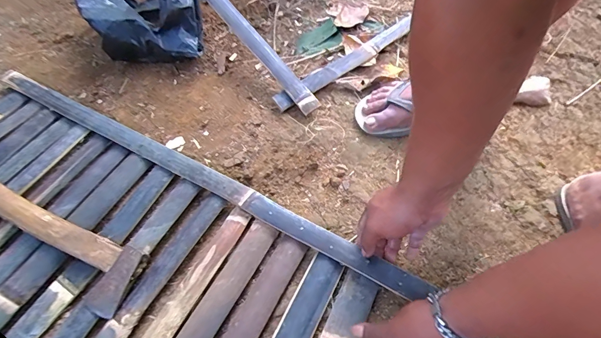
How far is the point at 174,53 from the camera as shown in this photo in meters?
0.671

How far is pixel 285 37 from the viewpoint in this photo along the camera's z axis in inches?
30.13

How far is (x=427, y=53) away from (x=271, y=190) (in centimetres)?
33.3

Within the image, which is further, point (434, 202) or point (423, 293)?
point (423, 293)

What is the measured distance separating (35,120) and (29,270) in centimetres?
28.1

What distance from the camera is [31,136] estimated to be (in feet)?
1.968

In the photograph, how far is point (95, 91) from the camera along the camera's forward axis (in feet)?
2.185

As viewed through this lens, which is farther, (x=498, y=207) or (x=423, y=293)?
(x=498, y=207)

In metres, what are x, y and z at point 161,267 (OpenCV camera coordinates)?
(-0.187, 0.133, 0.479)

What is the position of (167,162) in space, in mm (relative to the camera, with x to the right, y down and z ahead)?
(-207, -10, 560)

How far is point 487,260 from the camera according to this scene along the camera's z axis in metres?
0.518

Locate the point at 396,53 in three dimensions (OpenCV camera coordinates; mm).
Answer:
(198, -239, 745)

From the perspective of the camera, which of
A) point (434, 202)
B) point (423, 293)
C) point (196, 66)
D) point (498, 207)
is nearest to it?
point (434, 202)

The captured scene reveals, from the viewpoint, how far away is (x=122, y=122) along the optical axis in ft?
2.071

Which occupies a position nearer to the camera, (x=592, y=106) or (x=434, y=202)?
(x=434, y=202)

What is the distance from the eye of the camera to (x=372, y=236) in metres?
0.429

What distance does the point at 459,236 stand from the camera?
538 millimetres

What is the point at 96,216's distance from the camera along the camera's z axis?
522mm

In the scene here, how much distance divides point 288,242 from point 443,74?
0.303 m

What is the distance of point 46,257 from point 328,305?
382 mm

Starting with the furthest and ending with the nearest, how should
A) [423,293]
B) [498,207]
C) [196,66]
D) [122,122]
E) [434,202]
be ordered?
[196,66]
[122,122]
[498,207]
[423,293]
[434,202]

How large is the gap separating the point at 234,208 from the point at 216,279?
10.8 centimetres

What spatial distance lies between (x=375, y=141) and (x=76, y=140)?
502mm
